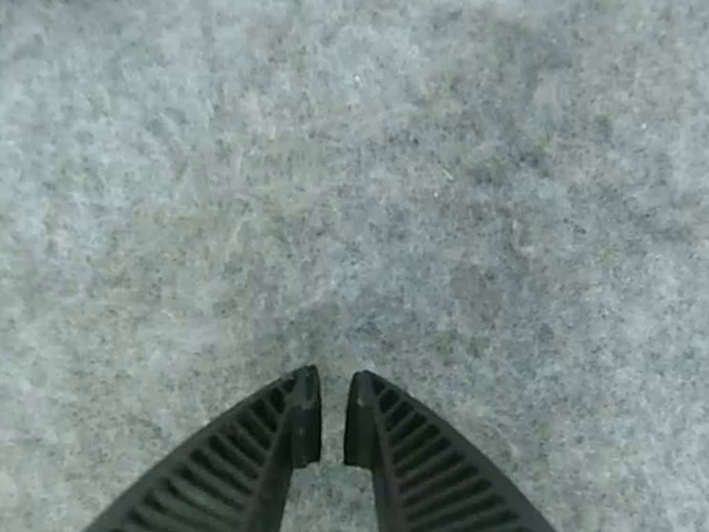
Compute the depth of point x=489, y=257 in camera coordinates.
Around 5.6 inches.
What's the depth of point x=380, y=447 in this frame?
Around 4.0 inches.
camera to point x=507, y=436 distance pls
Around 5.5 inches.
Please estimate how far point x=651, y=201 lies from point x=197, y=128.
Around 4.2 inches.
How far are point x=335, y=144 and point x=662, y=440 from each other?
Around 4.0 inches.
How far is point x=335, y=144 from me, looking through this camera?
Around 5.5 inches.
